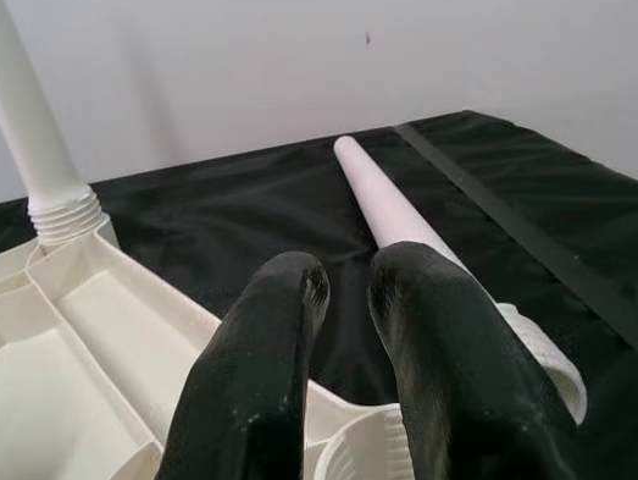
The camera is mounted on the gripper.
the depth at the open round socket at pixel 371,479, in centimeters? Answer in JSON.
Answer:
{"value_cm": 15.1}
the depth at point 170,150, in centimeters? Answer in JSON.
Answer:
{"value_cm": 58.0}
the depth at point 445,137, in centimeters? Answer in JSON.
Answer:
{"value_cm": 50.2}
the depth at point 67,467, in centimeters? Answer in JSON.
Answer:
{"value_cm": 18.8}
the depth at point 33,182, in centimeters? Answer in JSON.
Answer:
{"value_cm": 36.5}
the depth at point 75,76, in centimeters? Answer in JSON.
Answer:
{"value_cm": 53.9}
